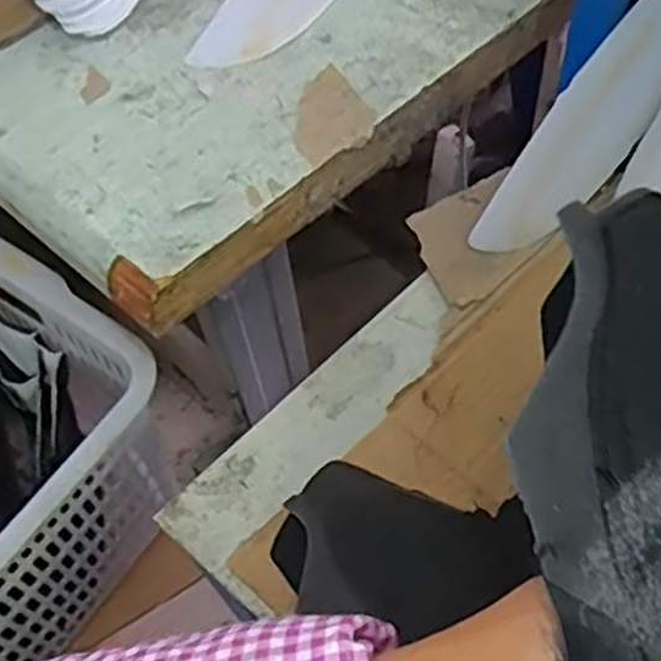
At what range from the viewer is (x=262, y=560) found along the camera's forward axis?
47.3 centimetres

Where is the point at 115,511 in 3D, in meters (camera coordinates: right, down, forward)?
(-0.180, 0.156, 0.723)

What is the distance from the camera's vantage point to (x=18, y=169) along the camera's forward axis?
1.906 ft

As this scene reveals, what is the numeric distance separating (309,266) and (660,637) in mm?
1187

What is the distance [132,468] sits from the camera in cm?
72.9

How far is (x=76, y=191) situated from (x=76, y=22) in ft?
0.48

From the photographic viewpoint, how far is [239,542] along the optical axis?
0.48 metres

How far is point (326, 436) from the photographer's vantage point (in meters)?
0.51

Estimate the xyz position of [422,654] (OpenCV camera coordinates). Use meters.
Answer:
(0.031, 0.109, 0.266)

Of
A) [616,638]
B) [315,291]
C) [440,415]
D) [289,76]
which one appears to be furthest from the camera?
[315,291]

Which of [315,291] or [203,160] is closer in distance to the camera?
[203,160]

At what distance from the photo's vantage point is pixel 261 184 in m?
0.56

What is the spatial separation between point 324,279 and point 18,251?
73.7 cm

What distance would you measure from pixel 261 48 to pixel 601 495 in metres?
0.48

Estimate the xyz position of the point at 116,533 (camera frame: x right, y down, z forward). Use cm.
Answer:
(-18.5, 18.1, 74.4)

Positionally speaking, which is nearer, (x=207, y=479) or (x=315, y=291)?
(x=207, y=479)

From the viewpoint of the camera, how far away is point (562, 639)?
9.50 inches

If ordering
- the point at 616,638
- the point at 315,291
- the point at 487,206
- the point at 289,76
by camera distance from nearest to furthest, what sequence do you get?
the point at 616,638 → the point at 487,206 → the point at 289,76 → the point at 315,291

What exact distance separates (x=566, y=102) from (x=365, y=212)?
2.784ft

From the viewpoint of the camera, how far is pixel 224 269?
21.68 inches

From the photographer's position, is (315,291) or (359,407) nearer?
(359,407)

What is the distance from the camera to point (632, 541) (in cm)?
24.1

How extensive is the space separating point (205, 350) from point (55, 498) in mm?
454
